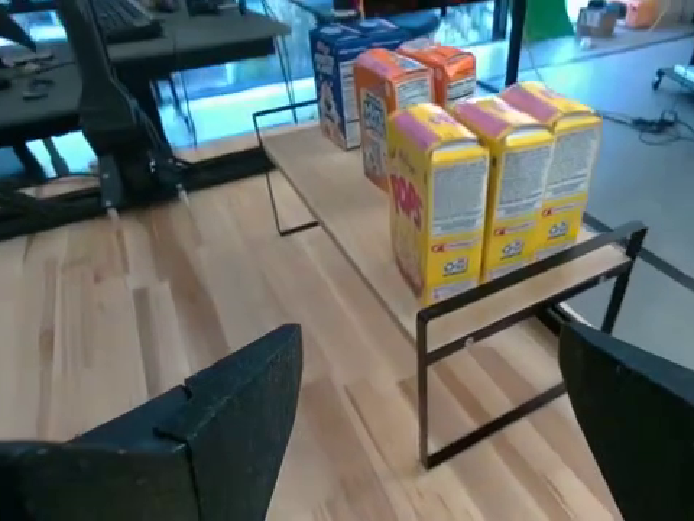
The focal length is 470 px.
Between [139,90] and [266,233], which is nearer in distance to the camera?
[266,233]

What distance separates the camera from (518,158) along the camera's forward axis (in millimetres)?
279

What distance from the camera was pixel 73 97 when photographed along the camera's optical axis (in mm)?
1057

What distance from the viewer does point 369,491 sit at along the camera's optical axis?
1.270 ft

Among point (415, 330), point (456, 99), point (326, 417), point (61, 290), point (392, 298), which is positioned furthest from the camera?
point (61, 290)

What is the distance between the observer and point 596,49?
12.652ft

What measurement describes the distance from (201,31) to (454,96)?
95.2 centimetres

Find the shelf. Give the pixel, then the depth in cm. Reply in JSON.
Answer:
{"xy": [435, 337], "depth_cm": 31.6}

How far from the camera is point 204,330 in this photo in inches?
21.97

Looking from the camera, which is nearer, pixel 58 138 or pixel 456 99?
pixel 456 99

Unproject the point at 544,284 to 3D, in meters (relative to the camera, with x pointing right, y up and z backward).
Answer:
(0.151, -0.018, -0.344)

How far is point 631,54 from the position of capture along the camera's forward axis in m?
3.78

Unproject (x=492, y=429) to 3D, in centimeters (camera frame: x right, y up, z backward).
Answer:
(13.3, -15.3, -41.4)

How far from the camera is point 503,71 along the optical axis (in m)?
3.36

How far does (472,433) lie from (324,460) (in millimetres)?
134

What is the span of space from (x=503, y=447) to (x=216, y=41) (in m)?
1.04

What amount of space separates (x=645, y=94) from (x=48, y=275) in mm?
3661

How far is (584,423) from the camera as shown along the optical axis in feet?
0.29
